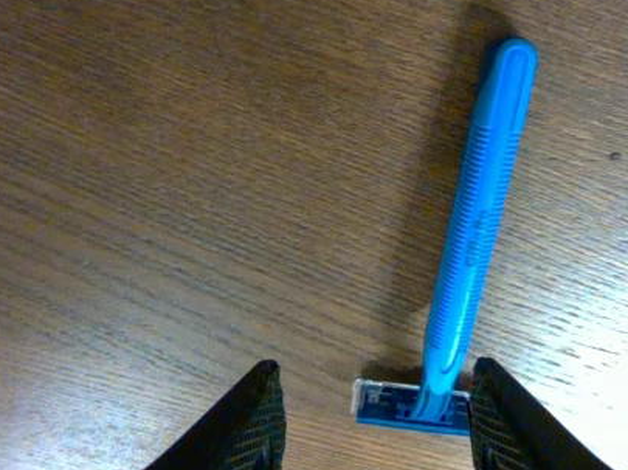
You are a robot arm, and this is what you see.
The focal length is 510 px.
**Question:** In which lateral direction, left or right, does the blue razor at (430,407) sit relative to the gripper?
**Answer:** Right

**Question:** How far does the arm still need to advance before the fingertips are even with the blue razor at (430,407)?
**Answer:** Around 3.7cm

